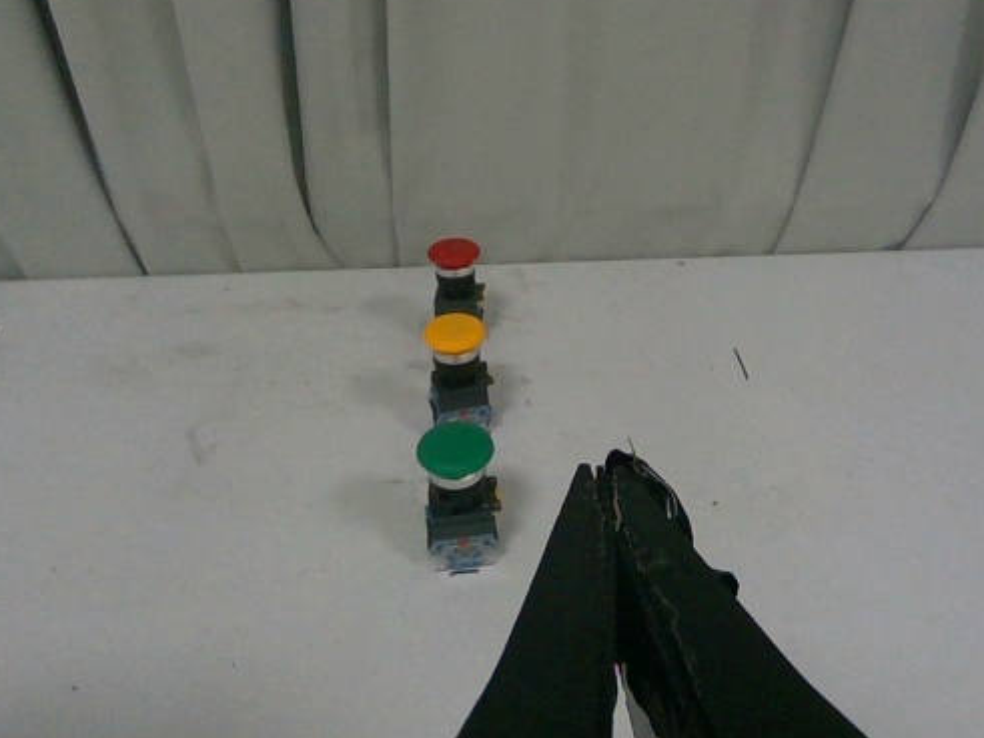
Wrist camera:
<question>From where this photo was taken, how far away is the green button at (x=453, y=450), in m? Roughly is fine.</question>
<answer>0.38 m</answer>
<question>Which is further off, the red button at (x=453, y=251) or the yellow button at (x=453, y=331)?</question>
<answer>The red button</answer>
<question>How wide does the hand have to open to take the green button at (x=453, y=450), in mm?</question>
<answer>36 mm</answer>
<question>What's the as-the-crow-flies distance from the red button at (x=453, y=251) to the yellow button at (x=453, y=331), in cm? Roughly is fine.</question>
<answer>11 cm</answer>
